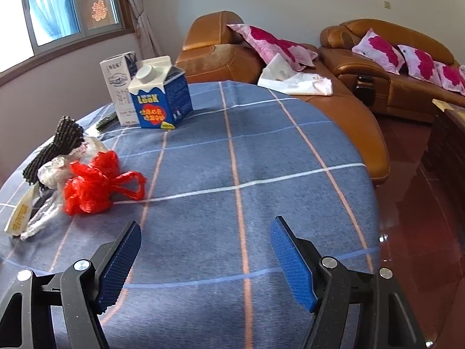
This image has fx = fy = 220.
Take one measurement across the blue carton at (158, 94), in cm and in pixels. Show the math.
Physical size ≈ 9.5 cm
Edges: (132, 100), (188, 88)
Size in the image = √((188 - 132)² + (100 - 88)²) = 57 px
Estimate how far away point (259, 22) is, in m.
1.966
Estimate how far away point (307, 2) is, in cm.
163.5
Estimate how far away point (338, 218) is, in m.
0.141
